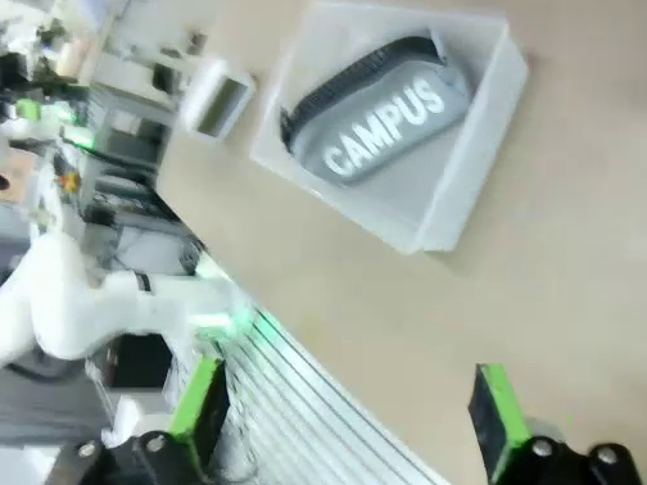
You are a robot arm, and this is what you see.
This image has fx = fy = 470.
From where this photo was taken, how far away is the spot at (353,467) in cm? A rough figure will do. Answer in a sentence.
The camera is 66 centimeters from the spot at (353,467).
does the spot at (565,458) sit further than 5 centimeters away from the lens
Yes
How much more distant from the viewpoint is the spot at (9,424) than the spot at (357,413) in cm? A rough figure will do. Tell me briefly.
233 centimeters farther.
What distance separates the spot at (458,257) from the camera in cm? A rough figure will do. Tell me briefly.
43 centimeters.
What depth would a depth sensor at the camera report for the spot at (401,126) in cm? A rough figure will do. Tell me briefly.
About 40 centimeters from the camera.
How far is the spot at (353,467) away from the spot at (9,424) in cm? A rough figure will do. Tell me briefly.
Roughly 370 centimeters in a straight line.
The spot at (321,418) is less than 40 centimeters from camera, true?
No
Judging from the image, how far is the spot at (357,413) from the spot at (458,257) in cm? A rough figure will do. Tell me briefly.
Just about 35 centimeters.
